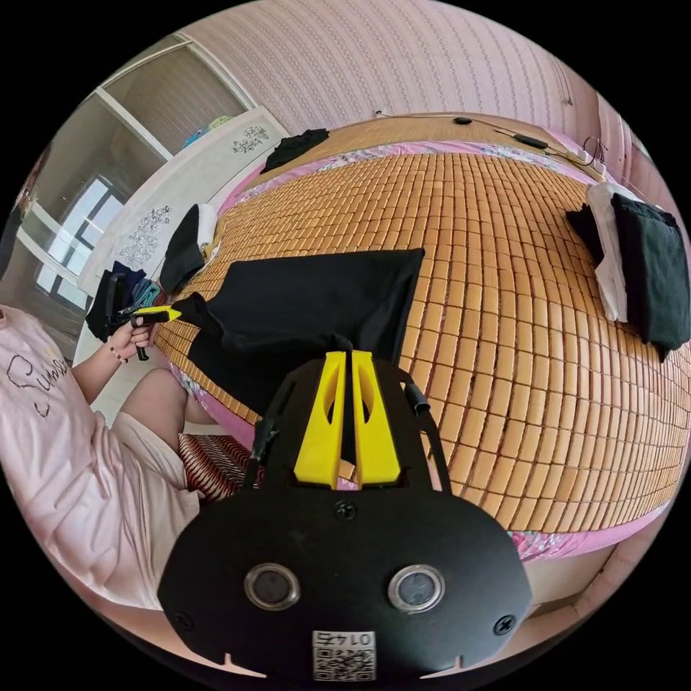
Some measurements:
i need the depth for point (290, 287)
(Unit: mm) 468
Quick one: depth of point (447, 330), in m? 0.305
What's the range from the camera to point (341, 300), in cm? 39.0
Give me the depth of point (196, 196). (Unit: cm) 112.3
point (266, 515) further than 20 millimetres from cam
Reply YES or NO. YES.
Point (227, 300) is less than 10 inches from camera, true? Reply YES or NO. NO.
